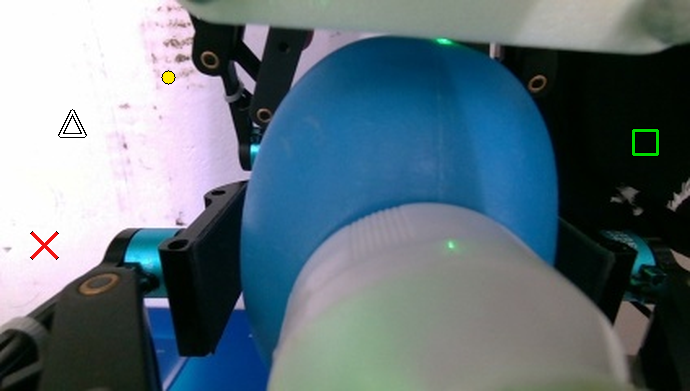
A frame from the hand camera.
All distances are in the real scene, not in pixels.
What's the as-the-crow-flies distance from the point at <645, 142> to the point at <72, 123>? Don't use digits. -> Forty-nine centimetres
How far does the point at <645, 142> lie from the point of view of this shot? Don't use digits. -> Thirty-one centimetres
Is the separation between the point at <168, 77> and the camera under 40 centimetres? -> Yes
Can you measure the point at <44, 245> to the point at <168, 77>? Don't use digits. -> Nineteen centimetres
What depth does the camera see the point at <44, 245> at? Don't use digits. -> Thirty-one centimetres
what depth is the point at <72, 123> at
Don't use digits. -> Twenty-eight centimetres
